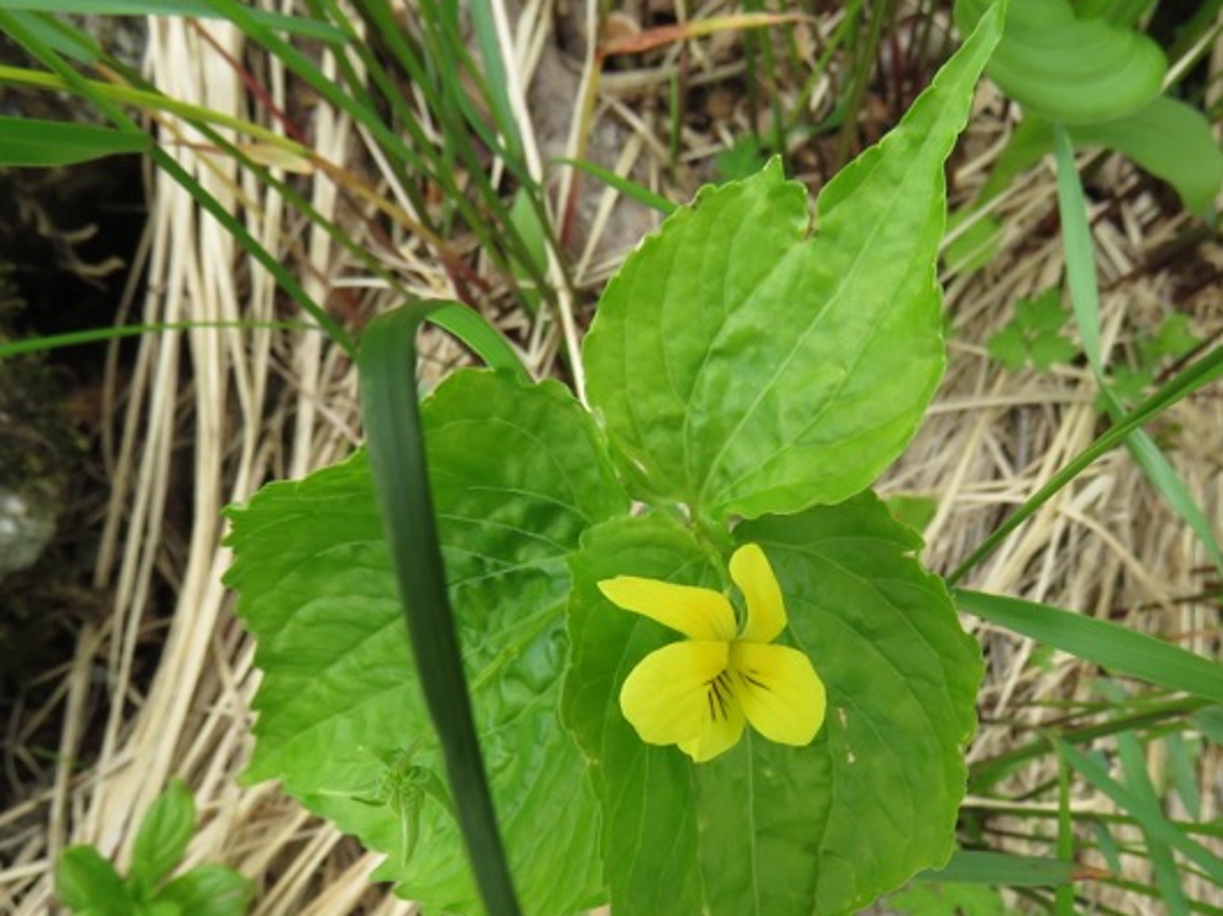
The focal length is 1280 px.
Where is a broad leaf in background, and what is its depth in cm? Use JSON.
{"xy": [365, 644], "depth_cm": 12.4}
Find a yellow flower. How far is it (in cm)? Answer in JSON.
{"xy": [718, 665], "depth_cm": 10.8}
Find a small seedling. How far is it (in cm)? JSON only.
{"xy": [151, 912], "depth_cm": 17.3}
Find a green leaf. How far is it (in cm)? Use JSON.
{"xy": [843, 778], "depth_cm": 12.0}
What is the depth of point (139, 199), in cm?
20.0
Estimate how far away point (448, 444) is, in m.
0.117
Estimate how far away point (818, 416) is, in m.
0.116
